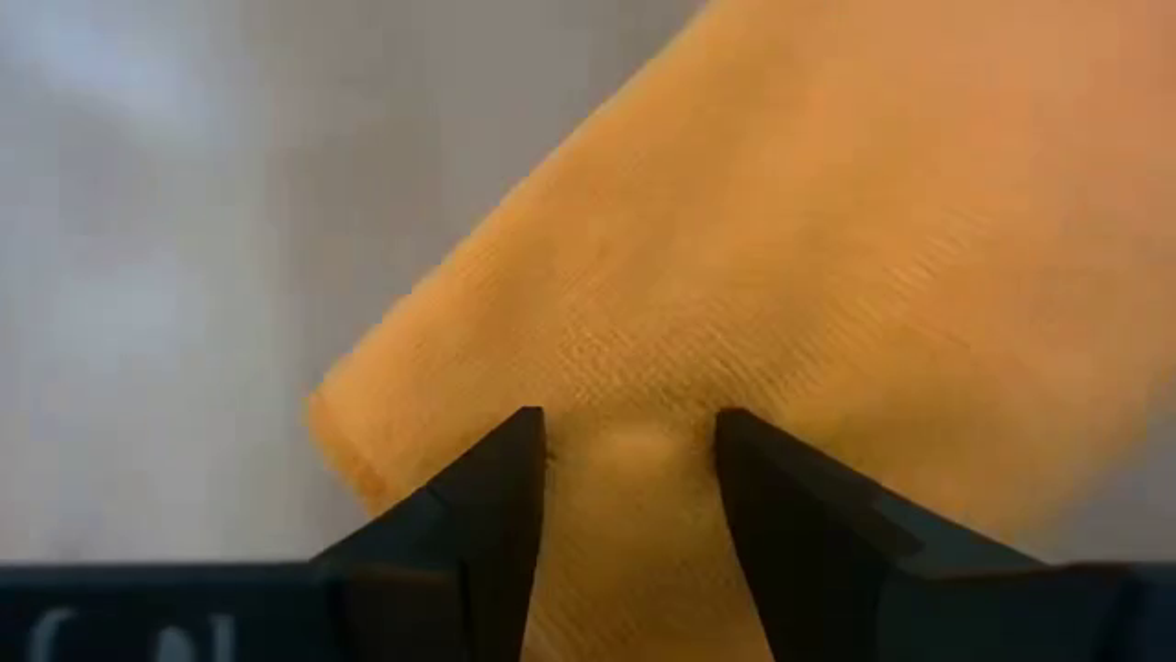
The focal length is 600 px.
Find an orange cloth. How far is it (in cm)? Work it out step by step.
Position in the image: (838, 238)
Opposite edges: (618, 94), (1023, 525)
Size in the image = sqrt((1023 - 618)**2 + (525 - 94)**2) = 591 px
True size ~ 11.0 cm
Depth = focal length * true size / size in the image = 600 * 11.0 / 591 = 11.2 cm
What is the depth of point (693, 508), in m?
0.112
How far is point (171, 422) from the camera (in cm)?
15.0
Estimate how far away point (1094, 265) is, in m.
0.105
